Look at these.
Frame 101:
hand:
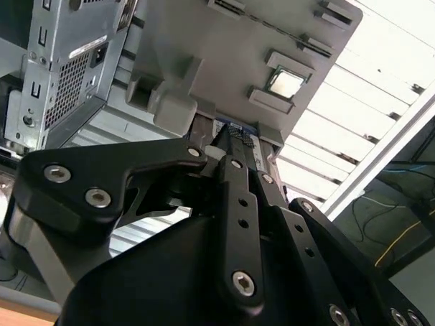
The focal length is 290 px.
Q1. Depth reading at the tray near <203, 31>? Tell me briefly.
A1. I'd estimate 0.318 meters.

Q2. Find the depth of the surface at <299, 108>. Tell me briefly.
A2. It's 0.363 meters away.

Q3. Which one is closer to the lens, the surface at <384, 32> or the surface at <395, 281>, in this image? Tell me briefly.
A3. The surface at <384, 32> is closer to the camera.

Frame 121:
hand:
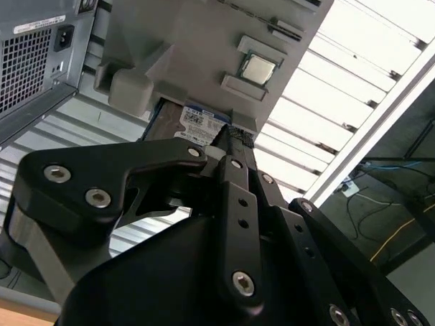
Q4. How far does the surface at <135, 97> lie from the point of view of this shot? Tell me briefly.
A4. Roughly 0.217 meters.

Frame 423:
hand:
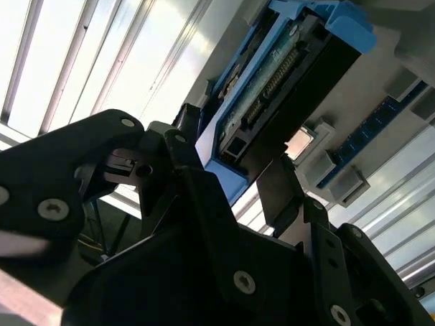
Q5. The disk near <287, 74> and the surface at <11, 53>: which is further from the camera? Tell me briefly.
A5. That's the surface at <11, 53>.

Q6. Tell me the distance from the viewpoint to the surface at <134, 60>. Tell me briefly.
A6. About 0.261 meters.

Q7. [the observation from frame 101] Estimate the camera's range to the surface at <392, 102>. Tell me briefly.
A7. Maybe 0.362 meters.

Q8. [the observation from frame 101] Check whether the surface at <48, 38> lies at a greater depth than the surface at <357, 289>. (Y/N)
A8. Y

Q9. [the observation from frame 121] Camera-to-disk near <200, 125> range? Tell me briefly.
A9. I'd say 0.309 meters.

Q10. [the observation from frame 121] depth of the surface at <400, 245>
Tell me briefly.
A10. Maybe 1.651 meters.

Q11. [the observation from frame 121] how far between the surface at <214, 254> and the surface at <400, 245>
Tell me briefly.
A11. The distance is about 1.956 meters.

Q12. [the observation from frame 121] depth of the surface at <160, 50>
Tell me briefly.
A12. About 0.297 meters.

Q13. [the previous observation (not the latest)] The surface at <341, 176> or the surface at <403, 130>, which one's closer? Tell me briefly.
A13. Going with the surface at <341, 176>.

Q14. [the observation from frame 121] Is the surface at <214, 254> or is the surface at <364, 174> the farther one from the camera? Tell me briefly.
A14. The surface at <364, 174> is the farther one.

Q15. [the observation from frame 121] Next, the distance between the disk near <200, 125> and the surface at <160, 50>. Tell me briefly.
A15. It comes to 0.088 meters.

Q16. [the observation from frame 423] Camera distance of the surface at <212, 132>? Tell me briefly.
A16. 0.147 meters, roughly.

